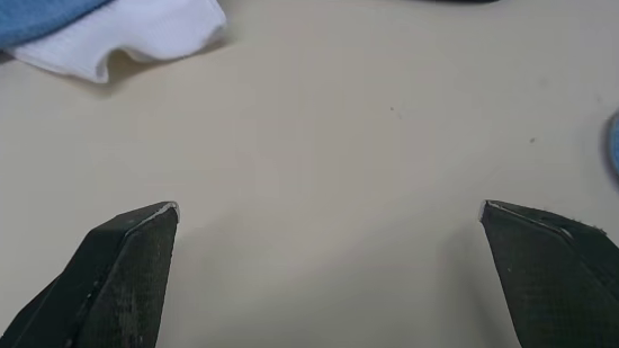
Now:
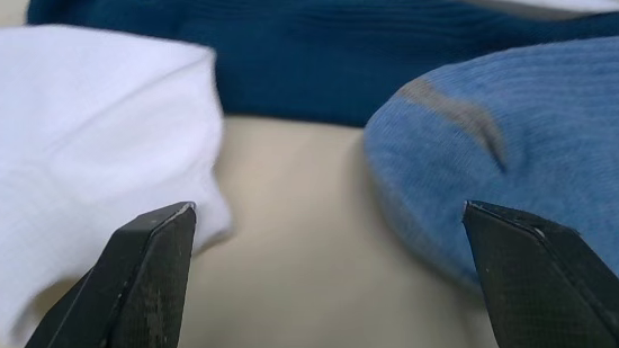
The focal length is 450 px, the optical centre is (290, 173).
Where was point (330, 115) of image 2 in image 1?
out of view
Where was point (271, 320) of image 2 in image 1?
[249, 76]
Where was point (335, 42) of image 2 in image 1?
out of view
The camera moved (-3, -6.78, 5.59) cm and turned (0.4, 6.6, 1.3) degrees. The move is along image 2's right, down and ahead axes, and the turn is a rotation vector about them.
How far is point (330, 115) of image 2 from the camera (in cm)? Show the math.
Match in image 1: out of view, so can't triangulate
Estimated depth ≈ 14.2 cm
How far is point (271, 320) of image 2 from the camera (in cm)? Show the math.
Match in image 1: (249, 76)
Lens distortion: small
Without the rotation = (249, 76) rotated by (-0.4, -6.6, -1.3) degrees = (194, 79)
Shift in y = 79 - 320 = -241 px
Pixels from centre = 79 - 173 = -94 px
Depth = (focal length * move down - pixels from centre * move ahead) / shift = (450 * (-6.78) - (-94) * 5.59) / (-241) = (-3051 - (-525.46)) / (-241) = -2525.54 / (-241) = 10.5 cm
